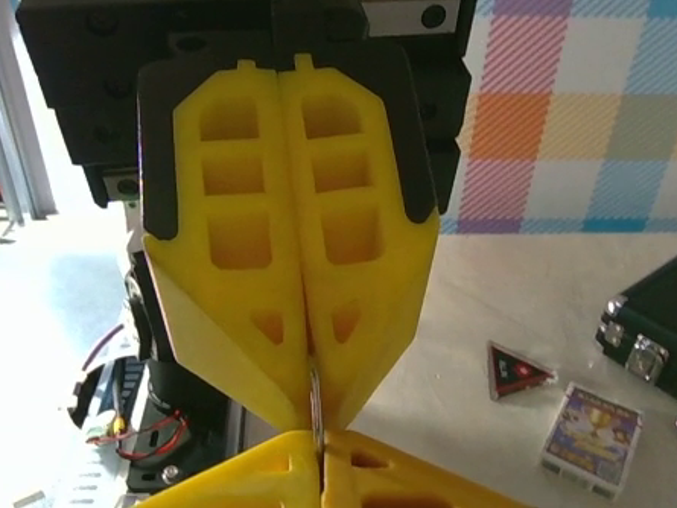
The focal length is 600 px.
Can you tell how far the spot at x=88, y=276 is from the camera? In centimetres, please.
64.8 centimetres

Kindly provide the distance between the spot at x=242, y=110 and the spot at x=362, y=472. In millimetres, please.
66 millimetres

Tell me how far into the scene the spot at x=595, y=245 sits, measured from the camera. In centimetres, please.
74.0 centimetres

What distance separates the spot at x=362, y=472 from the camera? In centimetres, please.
7.8 centimetres

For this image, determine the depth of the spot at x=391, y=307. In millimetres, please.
98 millimetres

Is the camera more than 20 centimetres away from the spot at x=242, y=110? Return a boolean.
false

